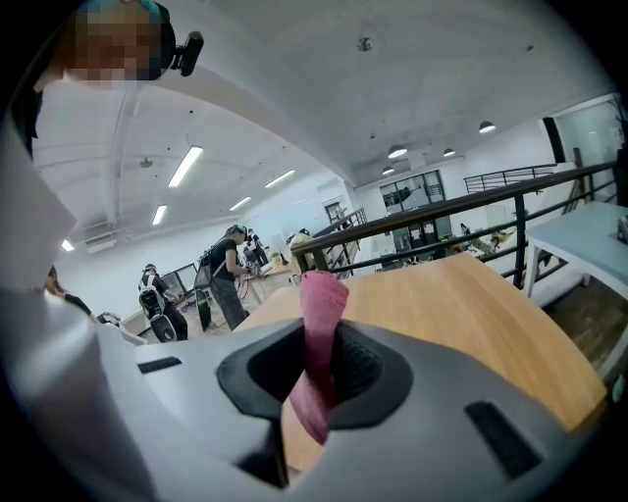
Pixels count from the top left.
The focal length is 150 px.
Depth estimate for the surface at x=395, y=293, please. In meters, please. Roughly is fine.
0.5 metres
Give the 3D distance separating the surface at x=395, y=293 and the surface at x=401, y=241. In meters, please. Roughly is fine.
6.5 metres
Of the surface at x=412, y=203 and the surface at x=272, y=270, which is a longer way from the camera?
the surface at x=412, y=203
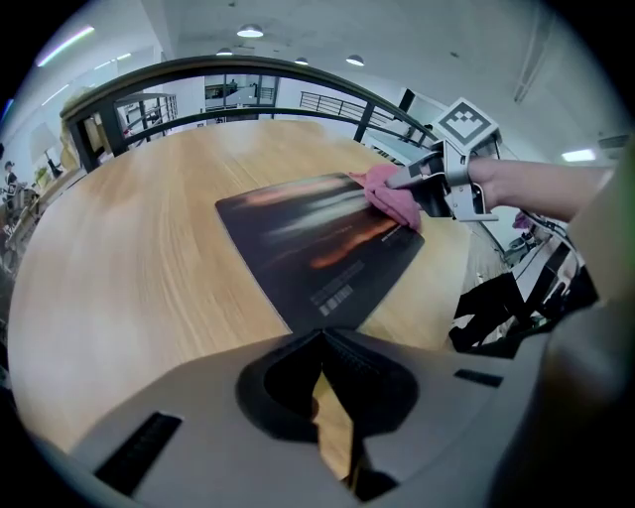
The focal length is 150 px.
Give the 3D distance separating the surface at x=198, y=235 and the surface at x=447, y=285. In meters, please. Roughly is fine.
0.3 metres
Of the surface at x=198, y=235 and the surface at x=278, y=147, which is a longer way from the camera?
the surface at x=278, y=147
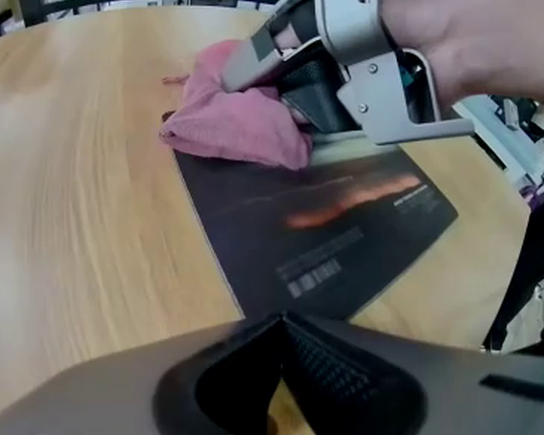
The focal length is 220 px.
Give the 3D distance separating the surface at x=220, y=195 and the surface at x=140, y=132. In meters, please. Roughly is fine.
0.1 metres
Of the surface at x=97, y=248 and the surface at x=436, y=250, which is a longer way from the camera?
the surface at x=436, y=250
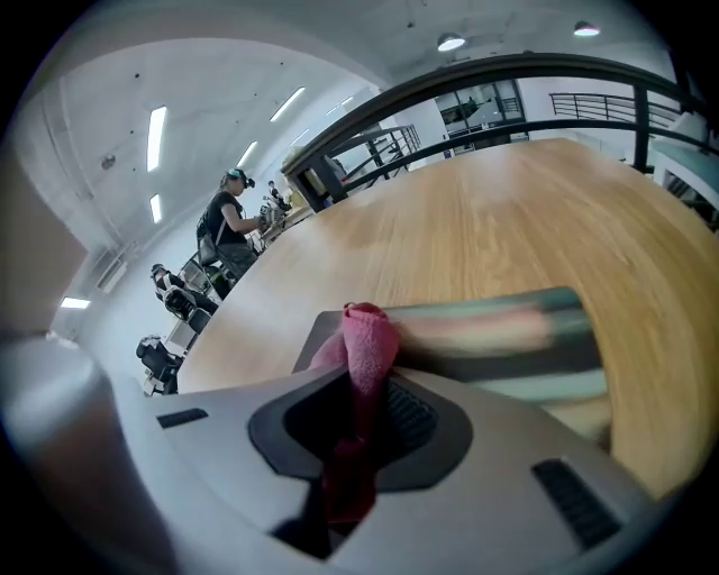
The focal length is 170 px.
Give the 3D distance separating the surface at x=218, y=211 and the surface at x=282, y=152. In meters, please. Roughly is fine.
5.3 metres
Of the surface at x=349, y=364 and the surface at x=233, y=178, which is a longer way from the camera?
the surface at x=233, y=178
